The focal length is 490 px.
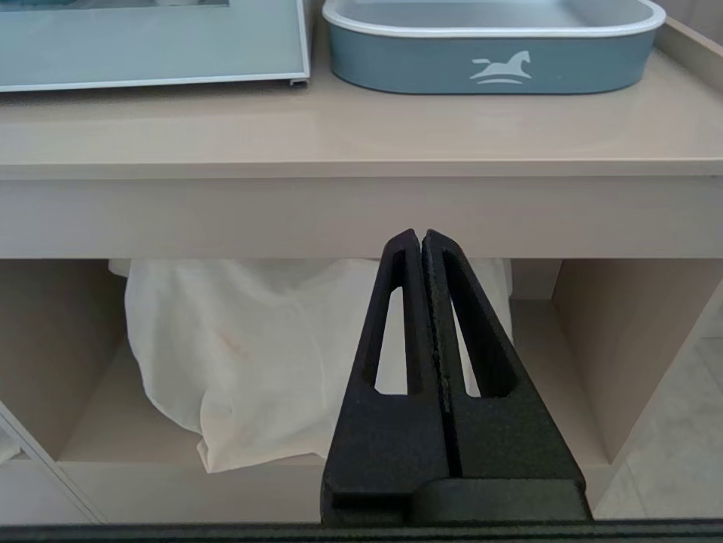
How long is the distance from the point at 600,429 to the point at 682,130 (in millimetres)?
491

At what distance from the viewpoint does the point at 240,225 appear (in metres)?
0.42

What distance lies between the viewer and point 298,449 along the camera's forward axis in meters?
0.71

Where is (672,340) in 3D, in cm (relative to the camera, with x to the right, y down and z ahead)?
(35.1, 7.8, 52.9)

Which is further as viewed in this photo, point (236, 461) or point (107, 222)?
point (236, 461)

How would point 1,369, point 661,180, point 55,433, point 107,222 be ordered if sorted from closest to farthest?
point 661,180 → point 107,222 → point 1,369 → point 55,433

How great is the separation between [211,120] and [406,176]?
0.610 feet

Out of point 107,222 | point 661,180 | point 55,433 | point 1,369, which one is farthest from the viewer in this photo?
point 55,433

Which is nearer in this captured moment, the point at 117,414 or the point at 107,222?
the point at 107,222

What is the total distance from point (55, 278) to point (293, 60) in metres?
0.53

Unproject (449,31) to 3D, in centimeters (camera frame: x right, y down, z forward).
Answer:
(7.9, -21.6, 43.1)

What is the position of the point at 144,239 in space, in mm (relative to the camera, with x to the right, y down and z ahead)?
(-193, -28, 436)

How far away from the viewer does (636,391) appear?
1.997ft

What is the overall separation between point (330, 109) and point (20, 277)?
50.7cm

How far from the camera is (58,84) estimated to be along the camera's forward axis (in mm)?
454

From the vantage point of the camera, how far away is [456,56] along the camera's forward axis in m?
0.44

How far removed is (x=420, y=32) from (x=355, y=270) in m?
0.27

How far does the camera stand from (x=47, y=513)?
836 millimetres

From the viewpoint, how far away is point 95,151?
1.293 feet

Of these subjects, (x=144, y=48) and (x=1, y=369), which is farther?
(x=1, y=369)

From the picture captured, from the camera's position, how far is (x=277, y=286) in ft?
2.00

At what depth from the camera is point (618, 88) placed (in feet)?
1.50

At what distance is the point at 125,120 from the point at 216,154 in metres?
0.12
